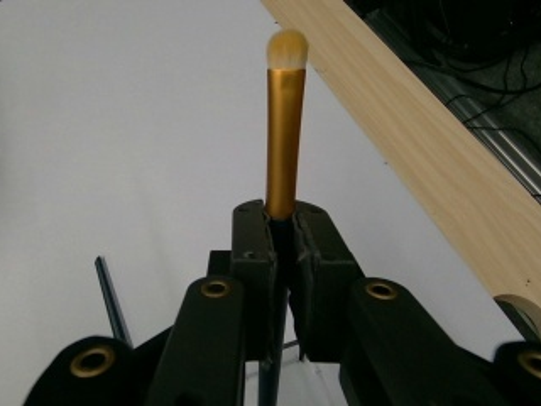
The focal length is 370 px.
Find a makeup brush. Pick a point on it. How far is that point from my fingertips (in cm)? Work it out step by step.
Where the fingertips would meet: pixel (268, 224), depth: about 11.2 cm
Makeup brush: pixel (288, 43), depth: about 7.9 cm
Ahead = object depth - fingertip depth = 7.9 - 11.2 = -3.3 cm
Right of the fingertips: about 0.2 cm
Down from the fingertips: about -4.1 cm
Straight-line distance = sqrt(ahead^2 + right^2 + down^2) = sqrt((-3.3)^2 + 0.2^2 + (-4.1)^2) = 5.3 cm
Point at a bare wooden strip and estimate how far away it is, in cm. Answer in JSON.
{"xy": [530, 264], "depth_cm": 29.2}
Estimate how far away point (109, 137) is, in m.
0.34
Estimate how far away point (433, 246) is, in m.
0.28
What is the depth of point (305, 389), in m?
0.23
